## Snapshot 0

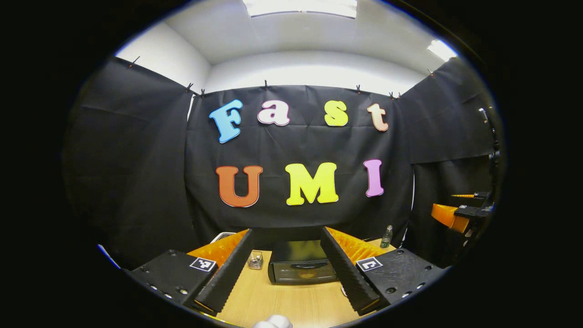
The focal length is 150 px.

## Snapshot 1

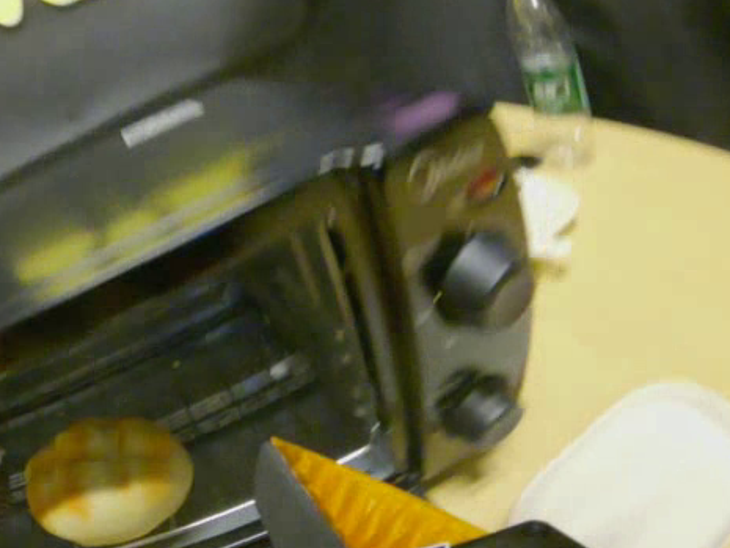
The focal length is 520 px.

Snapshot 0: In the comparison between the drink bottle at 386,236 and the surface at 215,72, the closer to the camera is the drink bottle at 386,236.
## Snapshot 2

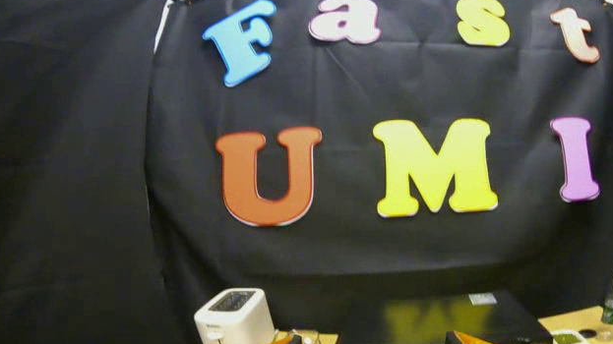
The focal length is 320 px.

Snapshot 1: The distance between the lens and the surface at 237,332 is 346 millimeters.
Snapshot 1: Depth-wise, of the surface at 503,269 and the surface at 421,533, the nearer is the surface at 421,533.
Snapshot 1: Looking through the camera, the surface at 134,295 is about 121 millimeters away.
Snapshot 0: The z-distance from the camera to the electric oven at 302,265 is 388 millimeters.
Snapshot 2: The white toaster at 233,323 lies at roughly 524 millimeters from the camera.
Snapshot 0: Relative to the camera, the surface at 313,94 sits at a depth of 941 millimeters.
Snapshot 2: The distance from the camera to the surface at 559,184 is 650 millimeters.
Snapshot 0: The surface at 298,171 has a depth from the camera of 861 millimeters.
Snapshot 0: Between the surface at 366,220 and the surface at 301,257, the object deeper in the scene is the surface at 366,220.
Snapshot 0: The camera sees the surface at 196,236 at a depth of 716 millimeters.
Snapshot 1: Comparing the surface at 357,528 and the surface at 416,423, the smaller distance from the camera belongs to the surface at 357,528.
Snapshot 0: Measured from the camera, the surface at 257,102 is 913 millimeters away.
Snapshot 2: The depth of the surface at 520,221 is 664 millimeters.
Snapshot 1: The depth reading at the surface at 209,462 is 257 millimeters.
